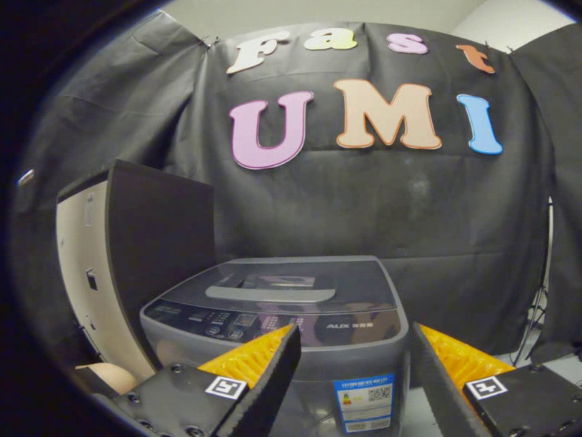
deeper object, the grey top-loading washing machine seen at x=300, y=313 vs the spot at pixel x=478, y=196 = The spot at pixel x=478, y=196
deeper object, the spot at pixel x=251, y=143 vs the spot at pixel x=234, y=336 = The spot at pixel x=251, y=143
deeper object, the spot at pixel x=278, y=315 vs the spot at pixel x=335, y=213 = The spot at pixel x=335, y=213
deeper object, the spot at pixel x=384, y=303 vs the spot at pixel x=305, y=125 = The spot at pixel x=305, y=125
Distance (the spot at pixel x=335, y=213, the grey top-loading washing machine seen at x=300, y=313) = 0.468 m
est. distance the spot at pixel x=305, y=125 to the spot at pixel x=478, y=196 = 0.627 m
